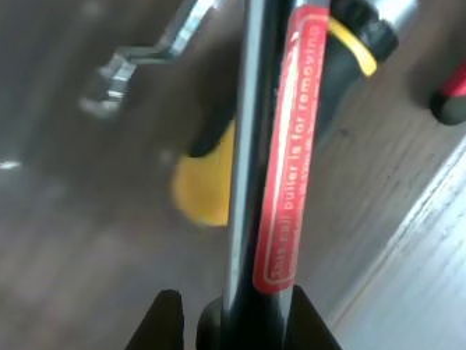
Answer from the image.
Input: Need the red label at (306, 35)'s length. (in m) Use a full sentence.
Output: The object referred to as the red label at (306, 35) is roughly 0.043 m long.
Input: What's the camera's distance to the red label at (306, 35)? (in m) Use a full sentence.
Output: From the viewpoint of this photo, the red label at (306, 35) is 0.064 m away.
